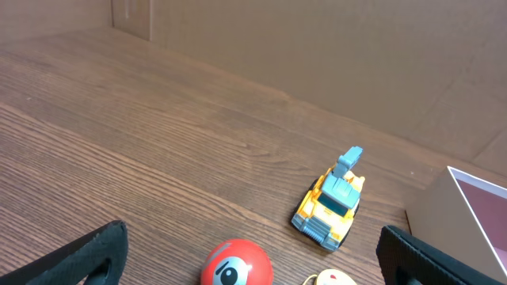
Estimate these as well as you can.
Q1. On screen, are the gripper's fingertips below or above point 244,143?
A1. below

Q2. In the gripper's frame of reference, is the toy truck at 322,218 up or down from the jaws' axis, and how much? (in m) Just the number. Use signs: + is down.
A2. 0.118

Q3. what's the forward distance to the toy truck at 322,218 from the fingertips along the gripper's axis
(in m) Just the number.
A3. 0.137

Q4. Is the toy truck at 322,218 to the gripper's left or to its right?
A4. right

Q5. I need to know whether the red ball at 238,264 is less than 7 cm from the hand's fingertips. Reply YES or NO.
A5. NO

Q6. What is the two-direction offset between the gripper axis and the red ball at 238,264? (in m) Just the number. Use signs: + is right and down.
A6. -0.011, 0.093

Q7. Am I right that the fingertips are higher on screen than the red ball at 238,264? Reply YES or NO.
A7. YES

